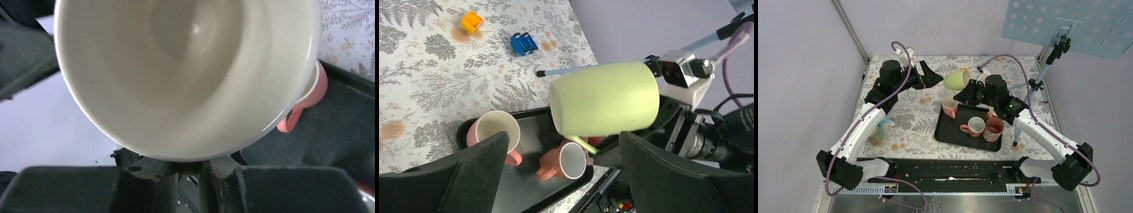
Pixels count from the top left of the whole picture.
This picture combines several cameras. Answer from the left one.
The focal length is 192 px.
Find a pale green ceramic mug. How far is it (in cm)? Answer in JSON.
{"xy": [185, 76], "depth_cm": 12.6}
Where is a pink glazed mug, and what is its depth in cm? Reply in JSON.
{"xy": [316, 86], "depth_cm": 23.3}
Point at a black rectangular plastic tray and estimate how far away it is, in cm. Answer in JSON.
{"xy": [345, 124], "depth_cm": 28.7}
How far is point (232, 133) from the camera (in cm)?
8.3
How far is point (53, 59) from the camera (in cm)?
12.1
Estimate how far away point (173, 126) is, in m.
0.095
